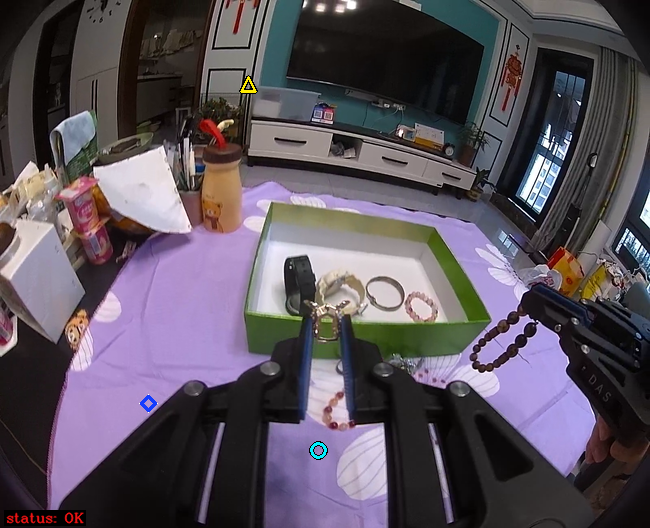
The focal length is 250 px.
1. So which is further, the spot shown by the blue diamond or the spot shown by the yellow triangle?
spot shown by the yellow triangle
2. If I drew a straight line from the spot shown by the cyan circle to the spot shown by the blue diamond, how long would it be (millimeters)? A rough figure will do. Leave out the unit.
171
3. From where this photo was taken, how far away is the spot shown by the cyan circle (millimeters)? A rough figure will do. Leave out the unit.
179
